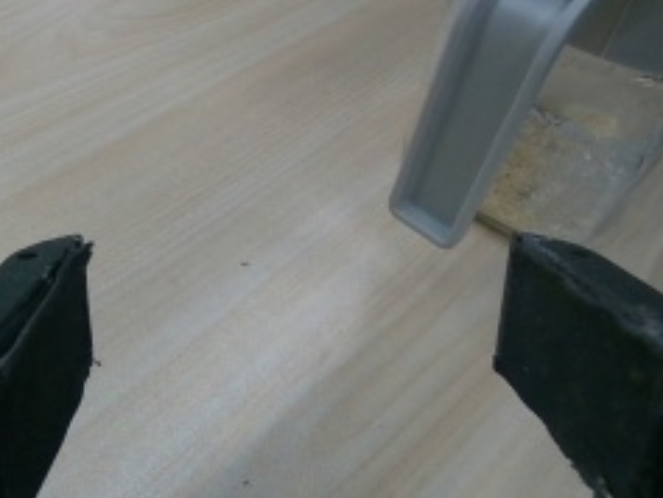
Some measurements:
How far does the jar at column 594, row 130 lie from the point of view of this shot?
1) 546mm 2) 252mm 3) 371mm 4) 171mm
4)
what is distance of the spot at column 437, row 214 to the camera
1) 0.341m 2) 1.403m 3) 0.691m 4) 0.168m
4)
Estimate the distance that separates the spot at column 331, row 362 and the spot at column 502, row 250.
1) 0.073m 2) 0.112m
1)
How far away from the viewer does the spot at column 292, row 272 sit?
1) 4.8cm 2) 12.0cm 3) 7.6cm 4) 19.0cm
4)
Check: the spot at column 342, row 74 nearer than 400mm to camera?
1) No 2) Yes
2)
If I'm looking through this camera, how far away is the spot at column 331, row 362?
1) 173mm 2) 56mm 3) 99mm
1)
